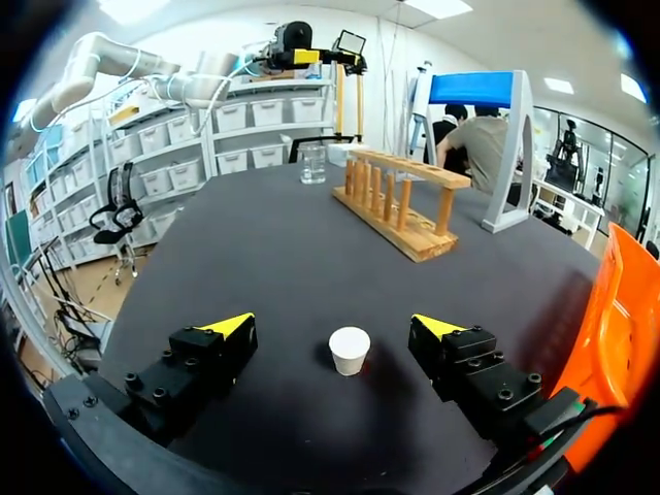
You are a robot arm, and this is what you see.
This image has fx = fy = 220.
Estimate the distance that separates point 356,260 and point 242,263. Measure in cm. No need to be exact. 12cm
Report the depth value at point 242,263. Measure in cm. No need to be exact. 21cm
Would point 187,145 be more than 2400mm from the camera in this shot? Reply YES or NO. NO
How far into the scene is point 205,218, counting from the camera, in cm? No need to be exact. 33cm
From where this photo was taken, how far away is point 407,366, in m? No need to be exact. 0.11m
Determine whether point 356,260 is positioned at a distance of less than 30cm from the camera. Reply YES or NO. YES
